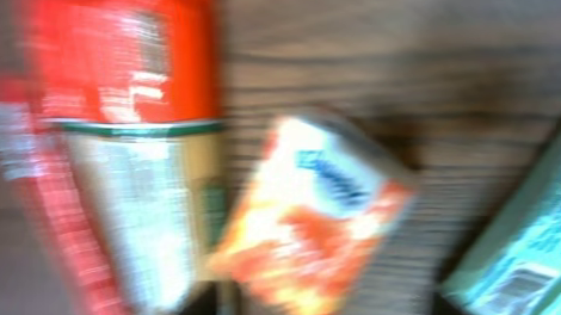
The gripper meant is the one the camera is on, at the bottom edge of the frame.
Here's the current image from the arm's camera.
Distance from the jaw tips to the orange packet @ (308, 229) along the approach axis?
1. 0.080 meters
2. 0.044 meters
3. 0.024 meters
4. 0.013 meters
2. 0.044 meters
